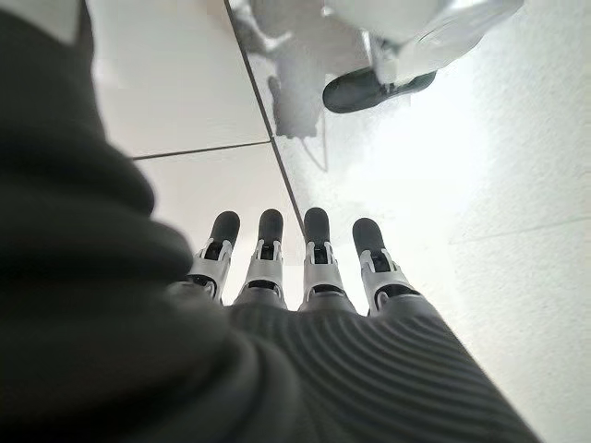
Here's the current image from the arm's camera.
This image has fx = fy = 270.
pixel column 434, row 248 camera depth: 556 mm
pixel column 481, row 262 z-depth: 533 mm
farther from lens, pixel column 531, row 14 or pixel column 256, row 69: pixel column 256, row 69
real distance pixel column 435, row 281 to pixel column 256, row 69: 570 mm
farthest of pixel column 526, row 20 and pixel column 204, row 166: pixel column 526, row 20
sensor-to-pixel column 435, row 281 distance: 575 mm
